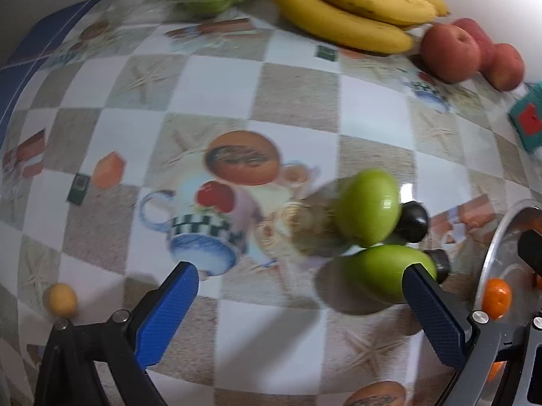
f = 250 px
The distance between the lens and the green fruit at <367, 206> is 131 millimeters.
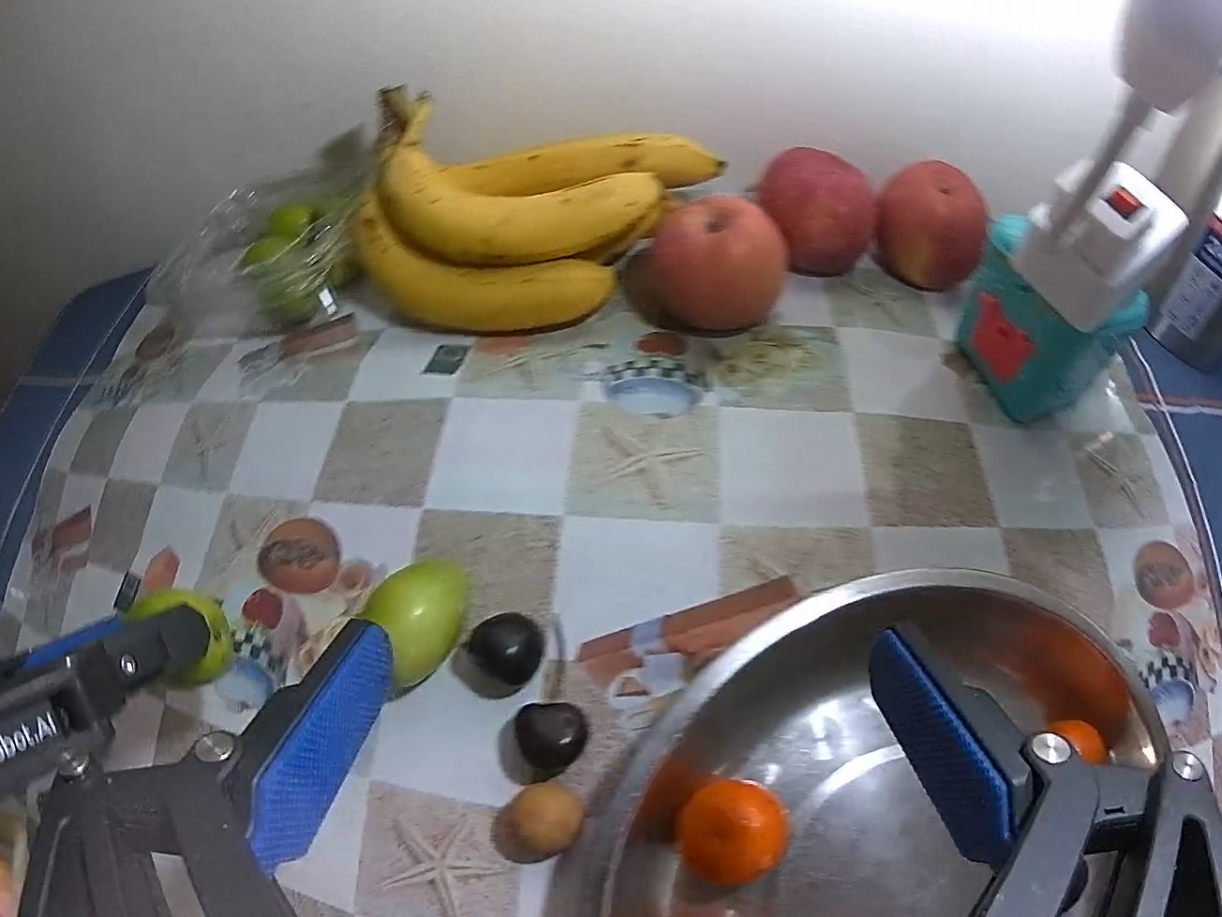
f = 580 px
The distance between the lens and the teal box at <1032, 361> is 229 millimeters.
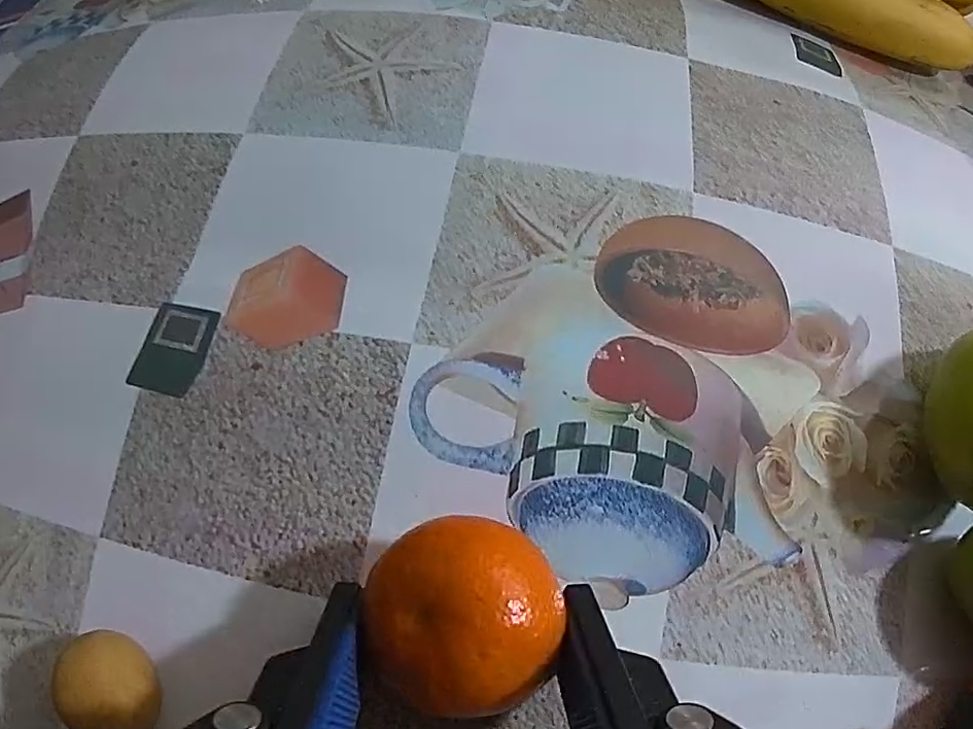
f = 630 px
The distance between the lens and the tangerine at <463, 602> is 99 millimeters.
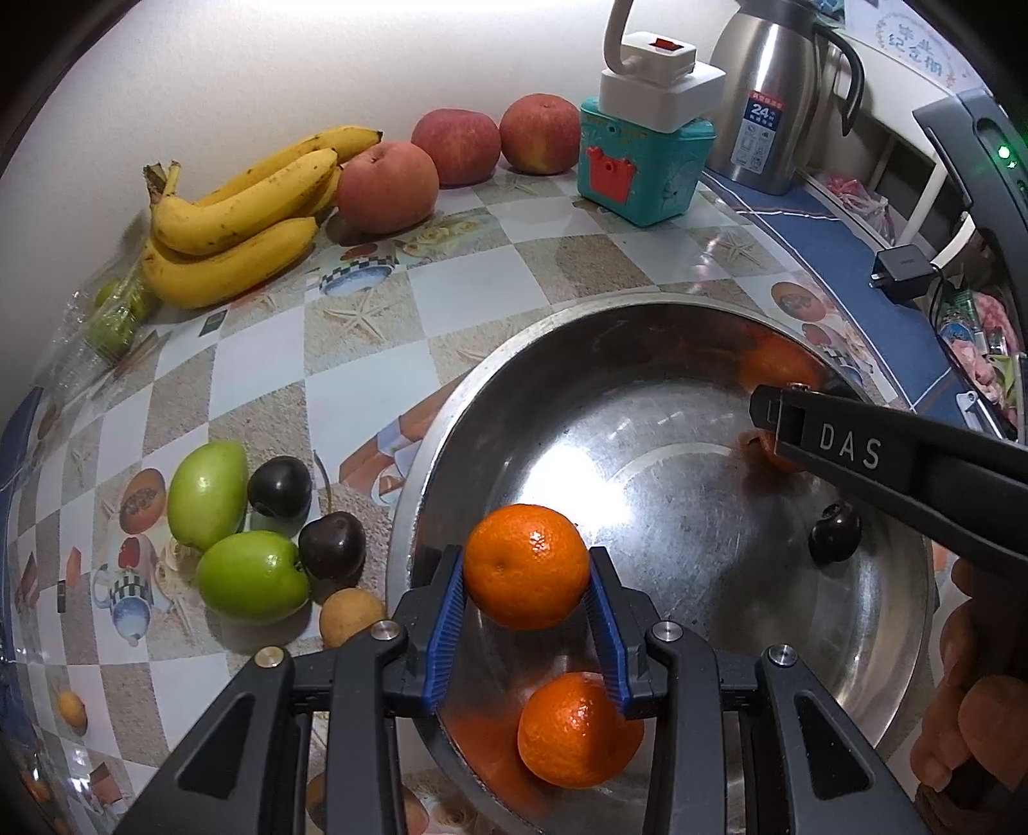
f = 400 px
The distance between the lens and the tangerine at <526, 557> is 100 millimeters.
